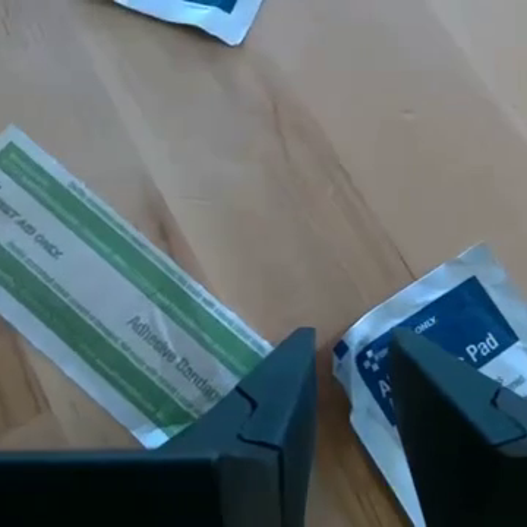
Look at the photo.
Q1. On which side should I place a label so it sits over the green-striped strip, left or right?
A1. left

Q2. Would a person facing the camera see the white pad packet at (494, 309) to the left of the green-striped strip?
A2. yes

